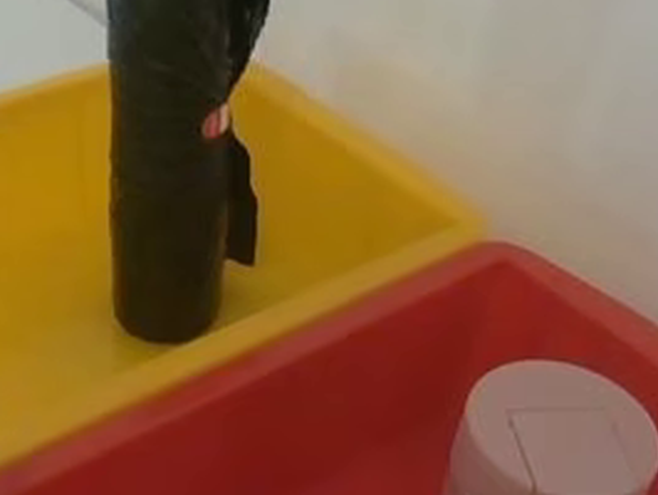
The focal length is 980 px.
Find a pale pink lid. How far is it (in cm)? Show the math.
Pixel: (562, 449)
Edge pixels: (464, 423), (656, 471)
Span in the image = sqrt((656 - 464)**2 + (471 - 423)**2) = 198 px
Physical span ~ 4.7 cm
Depth = focal length * physical span / span in the image = 980 * 4.7 / 198 = 23.3 cm
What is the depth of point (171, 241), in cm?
34.1
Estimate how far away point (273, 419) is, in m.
0.292
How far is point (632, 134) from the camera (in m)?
0.335
